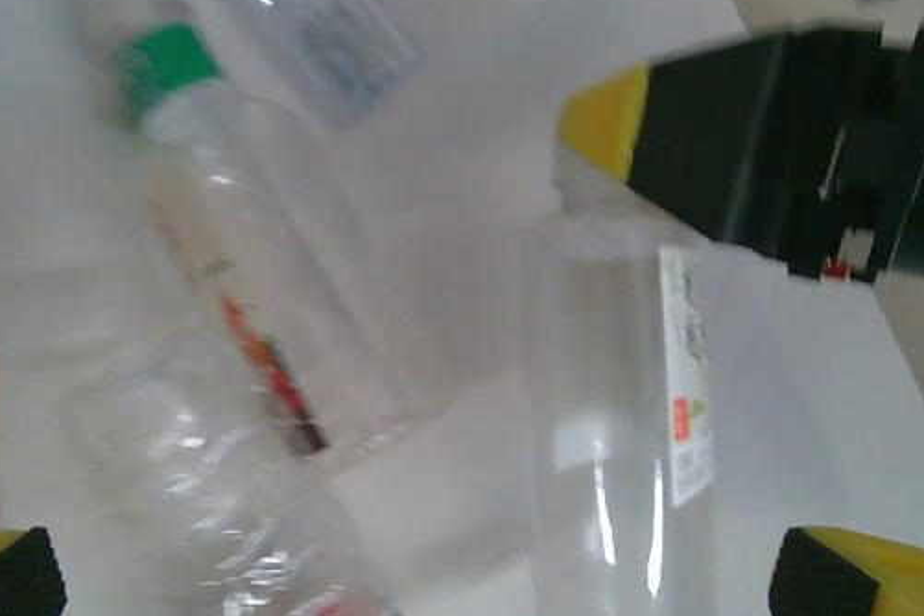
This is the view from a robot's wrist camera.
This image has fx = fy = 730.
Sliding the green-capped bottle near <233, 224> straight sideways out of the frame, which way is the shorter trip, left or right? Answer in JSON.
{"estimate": "left"}

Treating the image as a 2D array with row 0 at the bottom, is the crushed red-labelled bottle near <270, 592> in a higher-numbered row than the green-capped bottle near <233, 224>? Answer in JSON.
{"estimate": "no"}

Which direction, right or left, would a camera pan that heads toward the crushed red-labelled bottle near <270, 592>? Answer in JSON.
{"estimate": "left"}

